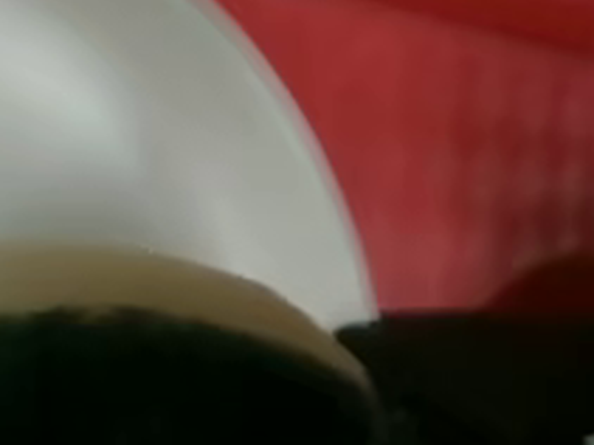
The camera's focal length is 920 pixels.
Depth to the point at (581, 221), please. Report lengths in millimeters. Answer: around 258 mm
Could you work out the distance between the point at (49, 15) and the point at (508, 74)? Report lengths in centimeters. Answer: around 12.7 cm
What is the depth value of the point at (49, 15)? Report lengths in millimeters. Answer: around 141 mm
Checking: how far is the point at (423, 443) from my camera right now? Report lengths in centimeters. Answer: around 15.1 cm
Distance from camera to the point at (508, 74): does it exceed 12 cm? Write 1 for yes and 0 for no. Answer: 1
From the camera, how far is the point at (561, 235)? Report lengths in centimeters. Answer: around 25.2 cm
